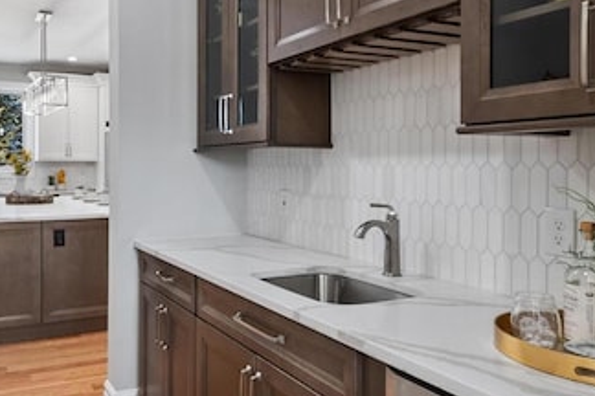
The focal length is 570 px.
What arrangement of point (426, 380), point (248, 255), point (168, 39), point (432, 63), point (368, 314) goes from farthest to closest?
point (168, 39) > point (248, 255) > point (432, 63) > point (368, 314) > point (426, 380)

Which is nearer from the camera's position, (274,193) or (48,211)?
(274,193)

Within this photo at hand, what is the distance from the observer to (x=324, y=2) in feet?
6.26

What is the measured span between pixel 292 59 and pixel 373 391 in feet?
4.26

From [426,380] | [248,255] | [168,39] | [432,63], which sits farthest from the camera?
[168,39]

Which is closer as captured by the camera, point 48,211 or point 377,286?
point 377,286

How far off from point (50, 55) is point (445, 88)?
6.41 metres

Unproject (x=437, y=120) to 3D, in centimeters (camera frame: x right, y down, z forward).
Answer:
(46, -26, 197)

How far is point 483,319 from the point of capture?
4.94 feet

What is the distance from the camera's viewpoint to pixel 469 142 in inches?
73.0

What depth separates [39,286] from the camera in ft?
13.3

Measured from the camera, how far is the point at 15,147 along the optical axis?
759 centimetres

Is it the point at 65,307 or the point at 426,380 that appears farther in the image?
the point at 65,307

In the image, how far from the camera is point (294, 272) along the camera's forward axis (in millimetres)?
2113

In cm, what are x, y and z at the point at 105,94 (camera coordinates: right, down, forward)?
(-266, -143, 758)

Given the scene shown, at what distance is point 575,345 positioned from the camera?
45.8 inches

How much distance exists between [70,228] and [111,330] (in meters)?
1.63

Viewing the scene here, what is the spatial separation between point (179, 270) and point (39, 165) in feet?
19.9

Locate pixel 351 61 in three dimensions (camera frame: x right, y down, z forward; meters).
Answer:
(0.19, -0.52, 2.17)

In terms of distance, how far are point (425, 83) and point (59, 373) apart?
2.81 metres

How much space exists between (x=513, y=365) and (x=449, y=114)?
97 centimetres

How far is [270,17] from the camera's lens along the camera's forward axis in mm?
2228

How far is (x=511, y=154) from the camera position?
1732 mm
